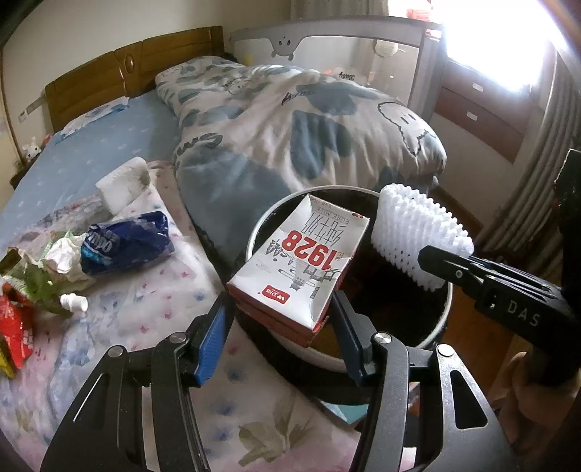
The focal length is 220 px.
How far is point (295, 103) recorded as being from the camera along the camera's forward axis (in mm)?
396

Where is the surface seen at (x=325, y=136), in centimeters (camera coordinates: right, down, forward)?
(7.3, -16.2, 32.6)

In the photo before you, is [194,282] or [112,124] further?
[112,124]

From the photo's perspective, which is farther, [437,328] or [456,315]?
[456,315]

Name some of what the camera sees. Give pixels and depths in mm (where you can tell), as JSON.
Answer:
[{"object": "small white bottle", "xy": [74, 302]}, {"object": "grey cot", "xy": [363, 43]}, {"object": "blue wrapper", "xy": [127, 243], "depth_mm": 168}, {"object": "white foam block", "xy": [121, 185], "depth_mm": 241}, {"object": "wooden headboard", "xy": [127, 72]}, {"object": "black liner", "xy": [404, 314]}]

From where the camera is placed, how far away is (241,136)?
331mm

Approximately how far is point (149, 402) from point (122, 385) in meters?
0.112

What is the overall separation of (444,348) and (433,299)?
14.6cm

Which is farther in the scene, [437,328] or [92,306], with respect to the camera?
[92,306]

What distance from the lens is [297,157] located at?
0.305 m

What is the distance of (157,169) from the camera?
0.349m

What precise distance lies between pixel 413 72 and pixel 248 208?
74.0 centimetres

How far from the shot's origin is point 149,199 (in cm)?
27.1

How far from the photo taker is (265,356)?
150 mm

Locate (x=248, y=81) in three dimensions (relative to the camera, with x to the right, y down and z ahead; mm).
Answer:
(-132, -671, 779)

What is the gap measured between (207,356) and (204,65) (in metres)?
1.932

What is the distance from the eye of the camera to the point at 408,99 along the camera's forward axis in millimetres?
558

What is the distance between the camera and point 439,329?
138mm
